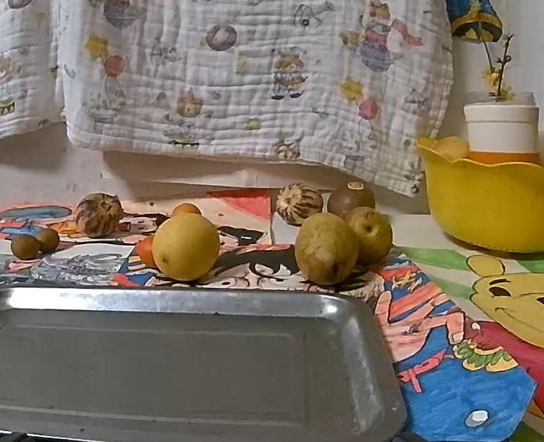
the camera and the spot at (218,319) less than 50 centimeters apart? (Y/N) -> Y
Which is closest to the camera between the spot at (172,411) and the spot at (71,307)? Answer in a sentence. -> In this photo, of the spot at (172,411) and the spot at (71,307), the one closer to the camera is the spot at (172,411).
please estimate depth for the spot at (82,422)
Use centimeters. Answer in a sentence. -> The depth of the spot at (82,422) is 24.3 centimeters.
distance from camera to the spot at (495,3), in centimeters? Answer in a sentence. -> Along the camera's viewing axis, the spot at (495,3) is 61.7 centimeters out.
How far is the spot at (82,422) located from the spot at (172,411), in centimeters? Answer in a sentence. -> The actual distance between the spot at (82,422) and the spot at (172,411) is close to 4.7 centimeters.
